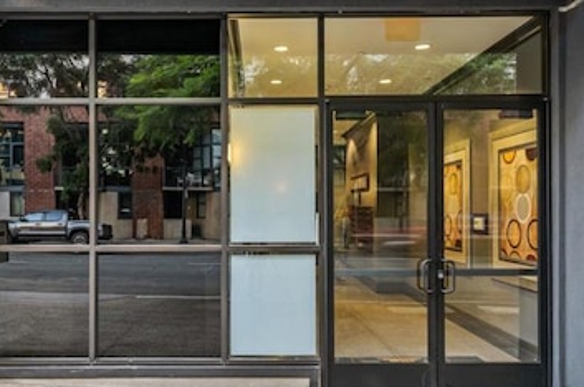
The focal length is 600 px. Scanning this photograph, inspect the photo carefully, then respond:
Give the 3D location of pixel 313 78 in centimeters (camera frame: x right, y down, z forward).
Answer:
(21, -116, 600)

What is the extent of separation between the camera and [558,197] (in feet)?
19.4

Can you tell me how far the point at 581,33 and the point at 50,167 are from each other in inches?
209

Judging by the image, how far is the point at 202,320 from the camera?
20.9ft

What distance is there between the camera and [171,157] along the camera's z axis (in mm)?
6159

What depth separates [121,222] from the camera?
612 centimetres

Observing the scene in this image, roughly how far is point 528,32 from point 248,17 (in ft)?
9.21

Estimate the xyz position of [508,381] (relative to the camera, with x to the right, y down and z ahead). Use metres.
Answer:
(2.05, 1.78, 5.94)

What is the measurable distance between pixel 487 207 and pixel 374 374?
197 centimetres

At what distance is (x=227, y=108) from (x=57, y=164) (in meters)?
1.90

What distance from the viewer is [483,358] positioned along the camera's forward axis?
6008 millimetres

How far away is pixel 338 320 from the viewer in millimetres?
6020

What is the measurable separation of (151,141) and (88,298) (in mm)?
1735

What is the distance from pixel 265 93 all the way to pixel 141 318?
2812mm

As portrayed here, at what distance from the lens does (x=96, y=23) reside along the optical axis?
606cm

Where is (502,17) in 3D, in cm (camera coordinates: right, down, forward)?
(209, -176, 604)

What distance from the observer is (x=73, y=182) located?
6.13 m

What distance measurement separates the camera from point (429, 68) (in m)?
6.07
